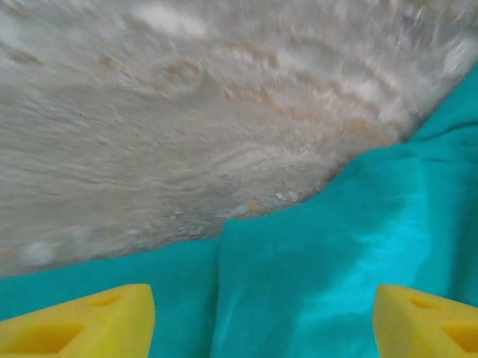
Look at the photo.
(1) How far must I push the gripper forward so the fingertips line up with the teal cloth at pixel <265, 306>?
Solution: About 25 millimeters.
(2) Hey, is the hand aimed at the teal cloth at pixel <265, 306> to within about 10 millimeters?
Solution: No.
